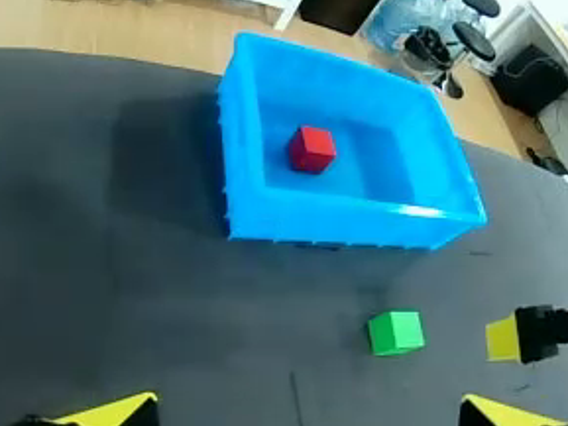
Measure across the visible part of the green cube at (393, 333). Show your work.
Real span ~ 4.5 cm
Edge pixels: (366, 338), (422, 328)
Span in the image = sqrt((422 - 366)**2 + (338 - 328)**2) = 57 px
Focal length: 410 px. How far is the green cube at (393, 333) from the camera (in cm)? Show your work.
Distance = focal length * real span / span in the image = 410 * 4.5 / 57 = 32.4 cm
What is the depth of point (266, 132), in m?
0.361
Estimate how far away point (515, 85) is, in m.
2.437
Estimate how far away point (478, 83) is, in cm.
248.0
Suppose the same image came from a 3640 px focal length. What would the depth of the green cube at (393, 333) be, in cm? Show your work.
Distance = focal length * real span / span in the image = 3640 * 4.5 / 57 = 287.4 cm
